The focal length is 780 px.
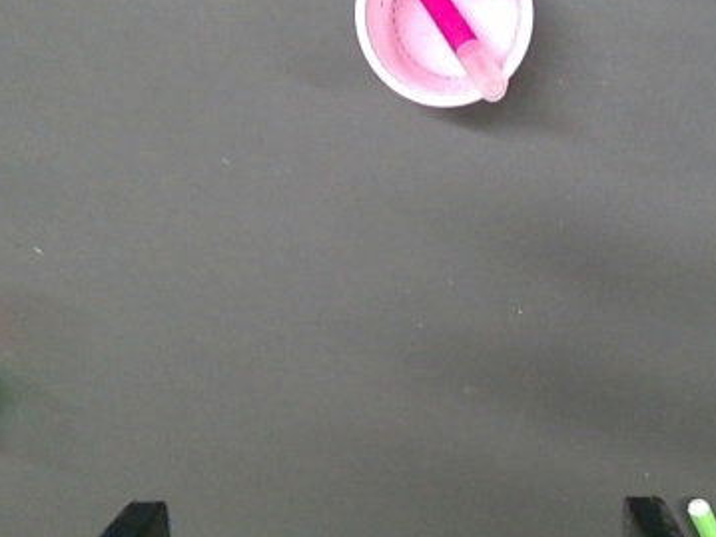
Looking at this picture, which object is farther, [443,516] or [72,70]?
[443,516]

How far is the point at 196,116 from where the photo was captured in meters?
0.53

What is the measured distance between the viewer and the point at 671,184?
481 mm

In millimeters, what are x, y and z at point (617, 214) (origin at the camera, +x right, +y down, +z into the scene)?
(171, -35, 494)

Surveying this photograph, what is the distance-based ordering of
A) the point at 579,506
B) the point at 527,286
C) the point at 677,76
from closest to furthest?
the point at 677,76 < the point at 527,286 < the point at 579,506

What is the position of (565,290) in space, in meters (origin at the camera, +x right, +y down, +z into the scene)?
(0.142, 0.015, 0.516)

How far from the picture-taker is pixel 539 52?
472 mm

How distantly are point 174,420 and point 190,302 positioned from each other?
0.10 meters

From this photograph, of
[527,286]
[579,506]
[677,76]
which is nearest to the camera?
[677,76]

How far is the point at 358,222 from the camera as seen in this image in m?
0.53

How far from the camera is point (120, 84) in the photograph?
0.53 meters

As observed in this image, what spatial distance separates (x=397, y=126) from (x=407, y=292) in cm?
11.4

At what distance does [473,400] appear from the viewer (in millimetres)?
554

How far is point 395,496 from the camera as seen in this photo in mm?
589

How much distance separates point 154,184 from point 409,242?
17.9 cm

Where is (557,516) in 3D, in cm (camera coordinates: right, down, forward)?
(15.0, 18.6, 57.0)

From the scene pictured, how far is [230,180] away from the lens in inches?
21.12

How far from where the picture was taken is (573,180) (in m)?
0.49

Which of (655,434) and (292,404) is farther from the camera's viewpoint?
(292,404)

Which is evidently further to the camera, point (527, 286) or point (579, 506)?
point (579, 506)

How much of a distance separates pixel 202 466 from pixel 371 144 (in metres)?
0.28

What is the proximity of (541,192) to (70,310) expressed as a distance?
350mm

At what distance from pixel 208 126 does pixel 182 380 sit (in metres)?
0.19
